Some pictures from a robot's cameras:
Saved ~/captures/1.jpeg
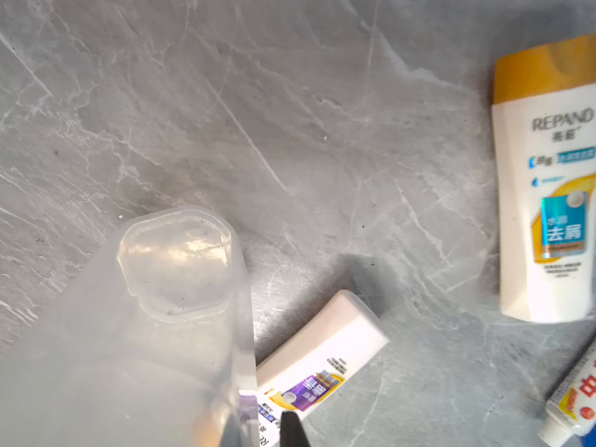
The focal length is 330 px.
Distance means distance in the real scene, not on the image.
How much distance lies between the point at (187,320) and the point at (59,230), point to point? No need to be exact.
9cm or so.
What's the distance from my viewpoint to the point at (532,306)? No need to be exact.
Close to 18cm.
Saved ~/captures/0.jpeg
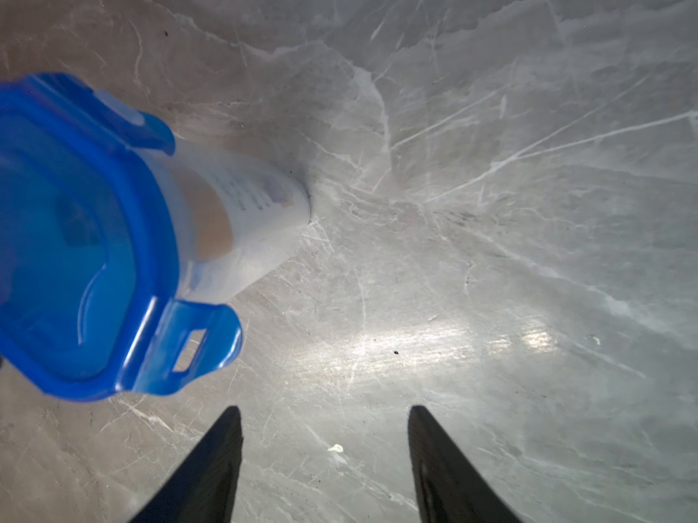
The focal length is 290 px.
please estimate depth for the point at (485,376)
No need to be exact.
About 21cm from the camera.
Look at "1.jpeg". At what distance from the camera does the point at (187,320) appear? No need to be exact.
18cm or so.
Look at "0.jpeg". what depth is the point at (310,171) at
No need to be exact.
Maybe 21cm.
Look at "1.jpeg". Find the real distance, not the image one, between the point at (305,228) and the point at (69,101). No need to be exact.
Best guess: 14cm.
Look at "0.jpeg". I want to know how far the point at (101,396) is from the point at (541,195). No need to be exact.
Roughly 23cm.
